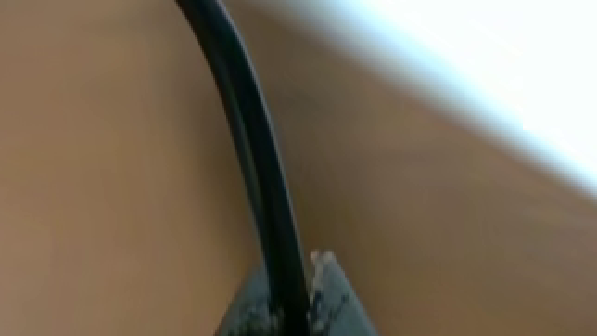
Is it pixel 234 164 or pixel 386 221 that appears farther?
pixel 386 221

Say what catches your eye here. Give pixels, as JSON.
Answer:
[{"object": "black cable", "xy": [236, 108]}]

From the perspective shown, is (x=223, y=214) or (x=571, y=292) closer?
(x=223, y=214)

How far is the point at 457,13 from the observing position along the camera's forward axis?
0.449 meters

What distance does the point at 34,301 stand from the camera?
14.07 inches

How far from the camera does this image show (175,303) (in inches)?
15.68

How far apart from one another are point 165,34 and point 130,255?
160 mm

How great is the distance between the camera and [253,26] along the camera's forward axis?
18.60 inches

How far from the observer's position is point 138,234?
1.297 ft

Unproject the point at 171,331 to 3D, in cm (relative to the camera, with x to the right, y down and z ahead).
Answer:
(-8.1, 10.3, 39.4)

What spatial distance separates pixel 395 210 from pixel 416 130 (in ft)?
0.256

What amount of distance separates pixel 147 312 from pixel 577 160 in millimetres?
424

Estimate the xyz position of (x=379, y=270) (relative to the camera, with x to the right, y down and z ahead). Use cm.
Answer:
(6.3, 7.9, 48.4)

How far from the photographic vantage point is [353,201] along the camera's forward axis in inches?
19.08

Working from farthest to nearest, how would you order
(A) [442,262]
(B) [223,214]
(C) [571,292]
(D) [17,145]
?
(C) [571,292], (A) [442,262], (B) [223,214], (D) [17,145]

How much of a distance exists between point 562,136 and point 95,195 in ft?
1.352

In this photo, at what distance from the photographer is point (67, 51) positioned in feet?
1.299

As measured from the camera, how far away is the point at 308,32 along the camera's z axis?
0.499 m
